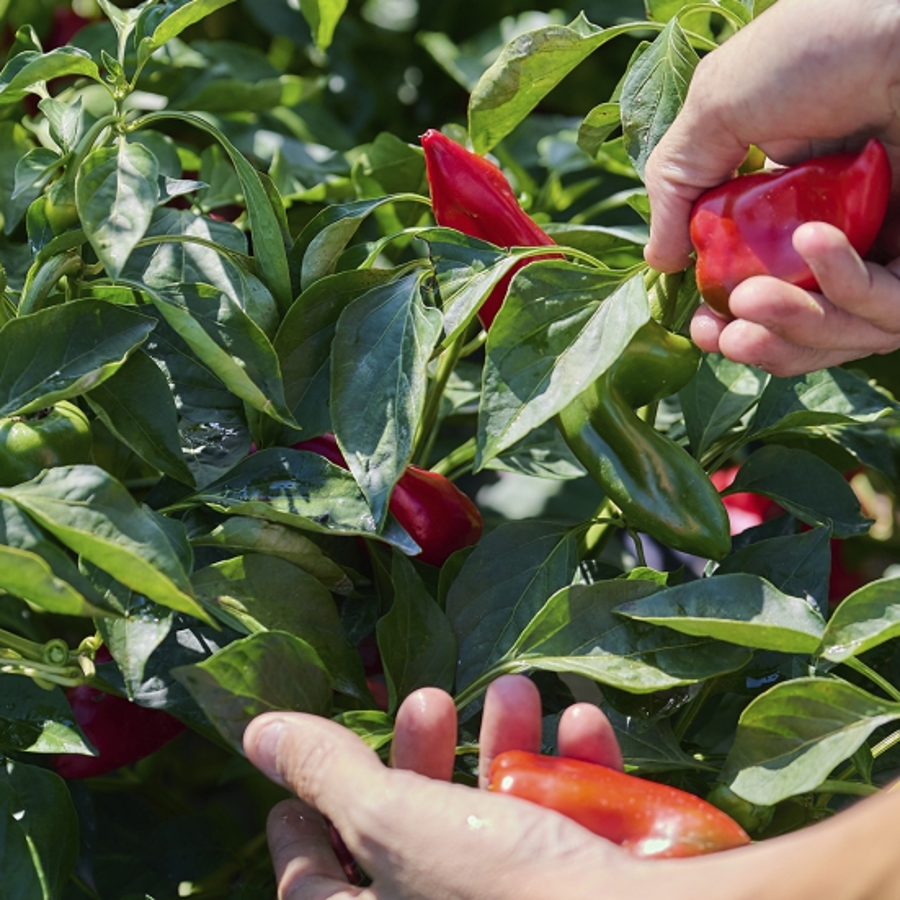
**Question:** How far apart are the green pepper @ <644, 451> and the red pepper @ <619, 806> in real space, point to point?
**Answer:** 150 millimeters

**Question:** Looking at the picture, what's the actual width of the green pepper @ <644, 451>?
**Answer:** 36 millimeters

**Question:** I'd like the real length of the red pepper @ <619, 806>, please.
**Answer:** 100 millimeters

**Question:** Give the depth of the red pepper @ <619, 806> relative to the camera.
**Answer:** 712 millimeters

